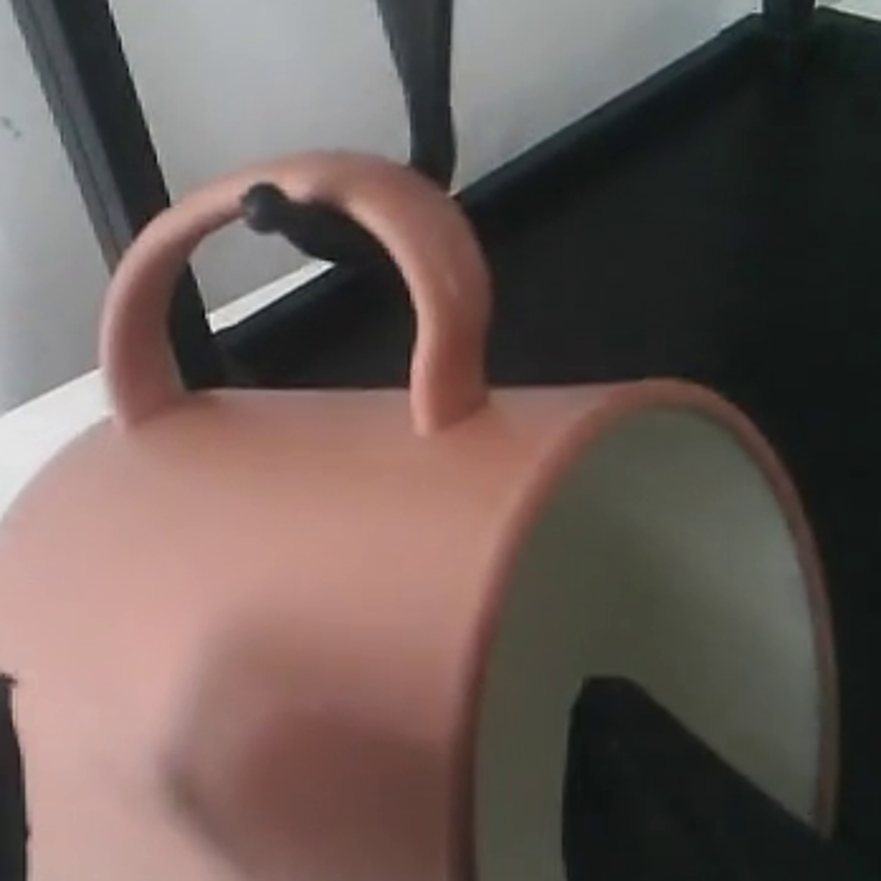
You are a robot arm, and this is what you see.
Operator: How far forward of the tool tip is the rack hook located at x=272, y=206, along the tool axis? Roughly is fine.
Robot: 0.03 m from the fingertips.
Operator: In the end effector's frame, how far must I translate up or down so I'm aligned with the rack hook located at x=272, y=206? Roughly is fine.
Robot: You'd move 0.05 m up.
